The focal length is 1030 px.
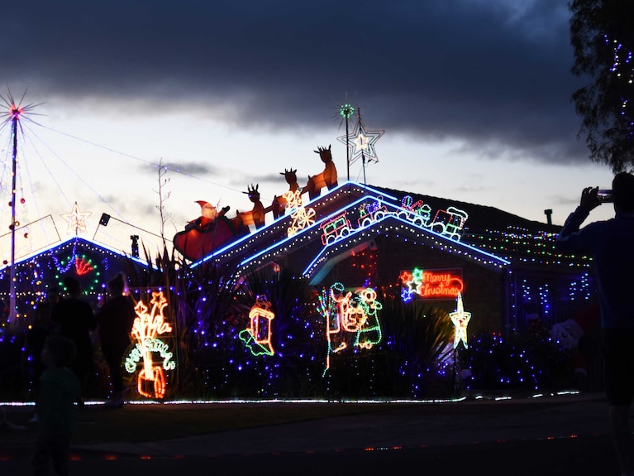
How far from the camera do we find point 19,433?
32.7 ft

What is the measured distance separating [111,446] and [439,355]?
8067 millimetres

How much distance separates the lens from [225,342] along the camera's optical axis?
1546cm

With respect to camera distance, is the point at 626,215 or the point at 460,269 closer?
the point at 626,215

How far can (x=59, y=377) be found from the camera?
6.21 meters

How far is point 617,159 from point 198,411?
1843cm

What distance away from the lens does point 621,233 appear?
20.2ft

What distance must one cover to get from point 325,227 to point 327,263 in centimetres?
90

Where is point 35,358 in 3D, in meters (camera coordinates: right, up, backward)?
(-3.33, -1.42, -12.17)

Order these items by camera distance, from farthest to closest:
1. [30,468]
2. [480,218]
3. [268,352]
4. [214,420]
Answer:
1. [480,218]
2. [268,352]
3. [214,420]
4. [30,468]

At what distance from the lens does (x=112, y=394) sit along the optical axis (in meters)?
13.4

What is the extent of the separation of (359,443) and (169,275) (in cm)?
692

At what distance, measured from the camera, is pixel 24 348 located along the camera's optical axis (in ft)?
44.1

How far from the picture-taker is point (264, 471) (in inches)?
288

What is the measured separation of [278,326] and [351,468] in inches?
332

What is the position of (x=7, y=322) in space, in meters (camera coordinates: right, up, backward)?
(-5.56, -1.51, -18.44)

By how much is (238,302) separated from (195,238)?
69.1 feet

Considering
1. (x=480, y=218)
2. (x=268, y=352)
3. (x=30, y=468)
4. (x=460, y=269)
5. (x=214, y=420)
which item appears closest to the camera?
(x=30, y=468)

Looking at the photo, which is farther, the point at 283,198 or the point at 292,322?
the point at 283,198

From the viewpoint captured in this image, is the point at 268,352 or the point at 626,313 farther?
the point at 268,352

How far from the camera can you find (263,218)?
33475 millimetres

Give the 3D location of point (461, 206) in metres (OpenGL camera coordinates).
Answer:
(4.25, 0.92, -30.19)

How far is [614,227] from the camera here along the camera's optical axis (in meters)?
6.20
